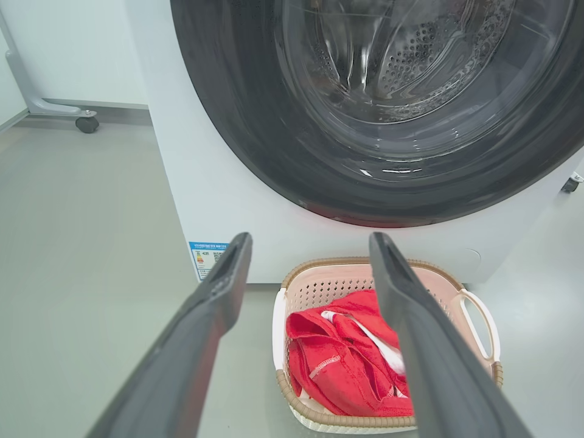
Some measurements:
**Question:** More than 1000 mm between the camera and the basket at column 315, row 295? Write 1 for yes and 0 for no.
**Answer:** 0

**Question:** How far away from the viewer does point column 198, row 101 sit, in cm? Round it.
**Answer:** about 36 cm

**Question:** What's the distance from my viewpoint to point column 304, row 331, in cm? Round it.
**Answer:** about 44 cm

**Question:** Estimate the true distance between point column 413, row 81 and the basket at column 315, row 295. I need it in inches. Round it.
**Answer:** about 14 in

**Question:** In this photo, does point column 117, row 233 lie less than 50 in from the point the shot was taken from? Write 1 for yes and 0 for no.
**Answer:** 1

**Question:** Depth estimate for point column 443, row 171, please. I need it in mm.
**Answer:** about 398 mm

